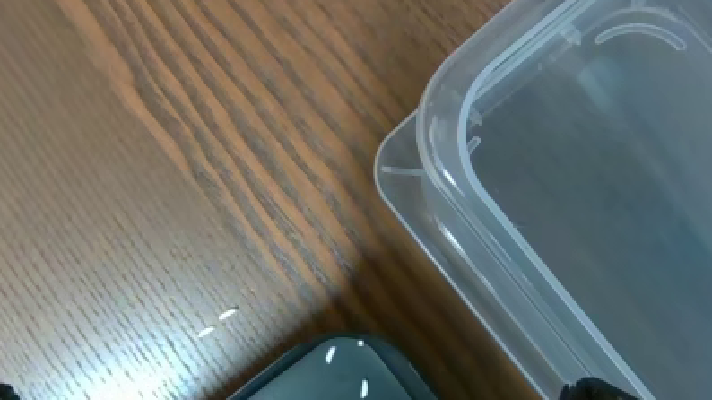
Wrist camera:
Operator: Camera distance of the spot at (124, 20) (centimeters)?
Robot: 22.7 cm.
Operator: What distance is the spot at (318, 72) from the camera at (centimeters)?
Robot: 22.8 cm.
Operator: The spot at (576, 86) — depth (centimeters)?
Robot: 23.1 cm.
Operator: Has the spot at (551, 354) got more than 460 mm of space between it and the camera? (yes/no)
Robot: No.
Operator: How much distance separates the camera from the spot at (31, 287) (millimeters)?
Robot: 219 mm.
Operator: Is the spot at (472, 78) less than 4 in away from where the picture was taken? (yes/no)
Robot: No.
